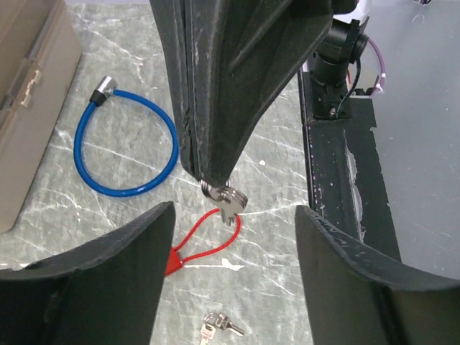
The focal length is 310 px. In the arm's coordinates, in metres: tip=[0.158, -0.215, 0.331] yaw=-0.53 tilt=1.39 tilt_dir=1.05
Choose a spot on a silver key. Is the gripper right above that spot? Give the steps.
Silver key: at (208, 330)
Going straight down, the gripper lands at: (234, 210)
Gap right in the image ~ -0.052 m
Gap up in the image ~ -0.042 m
Image right, in the arm's axes = (cos(yaw), sin(yaw)) = (cos(-0.53), sin(-0.53)) = (0.863, -0.506)
Image up, in the arm's axes = (-sin(yaw), cos(yaw)) = (0.506, 0.863)
Move = gap right * image right + gap up * image up = -0.052 * (0.863, -0.506) + (-0.042) * (0.506, 0.863) = (-0.066, -0.010) m
Target = tip + move = (0.158, -0.215) + (-0.066, -0.010) = (0.092, -0.225) m
Distance to move = sqrt((-0.066)**2 + (-0.010)**2) = 0.067 m
Lined up (within 0.02 m)? 0.067 >= 0.02, so no
